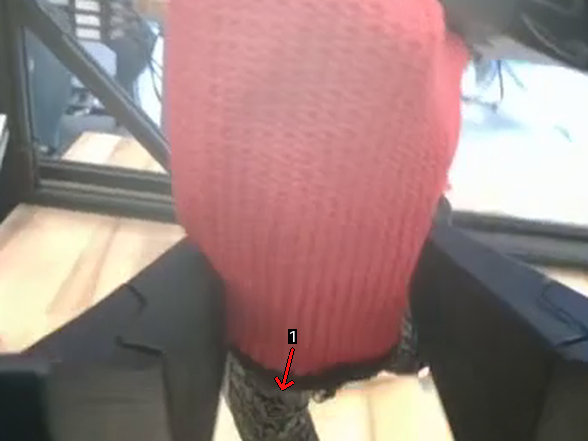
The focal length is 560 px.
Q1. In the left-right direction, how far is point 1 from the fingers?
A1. 0.010 m left

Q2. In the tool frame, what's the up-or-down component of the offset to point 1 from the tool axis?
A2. 0.014 m down

